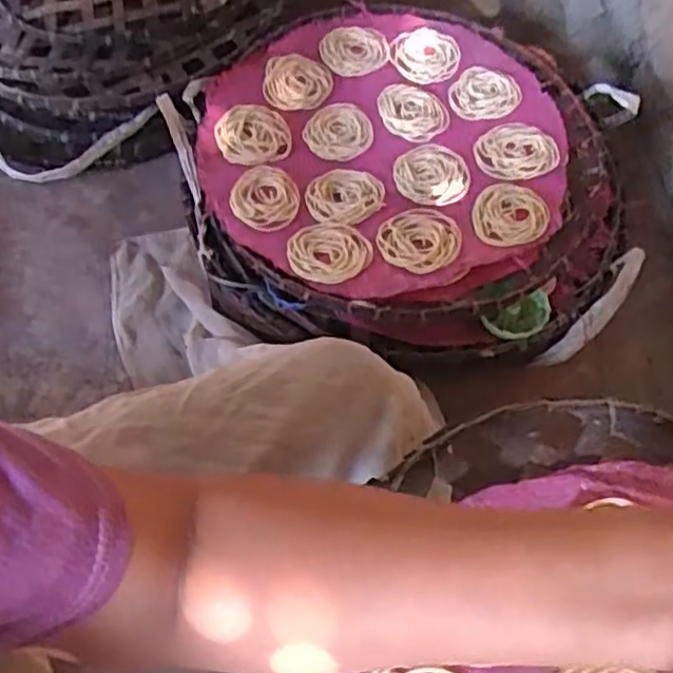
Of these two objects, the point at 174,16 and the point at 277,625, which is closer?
the point at 277,625

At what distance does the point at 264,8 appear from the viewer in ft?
2.598

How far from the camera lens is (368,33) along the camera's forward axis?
2.476 ft

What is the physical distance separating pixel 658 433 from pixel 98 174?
618 mm

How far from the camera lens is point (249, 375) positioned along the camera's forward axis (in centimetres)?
49.2

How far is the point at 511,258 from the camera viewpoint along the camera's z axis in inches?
25.71

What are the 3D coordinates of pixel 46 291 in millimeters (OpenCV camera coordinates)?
(-301, -47, 729)

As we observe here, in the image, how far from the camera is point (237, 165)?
0.681 meters

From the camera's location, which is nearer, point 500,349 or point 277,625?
point 277,625

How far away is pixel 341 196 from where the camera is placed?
66.8 cm

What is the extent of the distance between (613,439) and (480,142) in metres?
0.358

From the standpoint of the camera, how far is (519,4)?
1012 mm

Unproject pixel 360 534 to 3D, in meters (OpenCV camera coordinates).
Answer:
(0.009, 0.081, 0.299)

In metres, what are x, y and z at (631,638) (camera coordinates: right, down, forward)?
(0.110, 0.113, 0.279)

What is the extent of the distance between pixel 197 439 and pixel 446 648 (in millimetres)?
214

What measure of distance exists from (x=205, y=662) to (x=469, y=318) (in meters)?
0.400

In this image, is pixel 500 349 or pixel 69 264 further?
pixel 69 264

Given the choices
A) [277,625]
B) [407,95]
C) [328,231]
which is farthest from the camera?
[407,95]

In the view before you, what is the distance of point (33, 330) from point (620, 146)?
0.677m

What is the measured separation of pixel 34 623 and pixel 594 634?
0.209 m

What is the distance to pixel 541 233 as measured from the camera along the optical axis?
66.4 centimetres

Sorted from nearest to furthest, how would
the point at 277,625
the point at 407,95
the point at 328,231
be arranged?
the point at 277,625 < the point at 328,231 < the point at 407,95

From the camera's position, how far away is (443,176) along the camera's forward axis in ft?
2.269
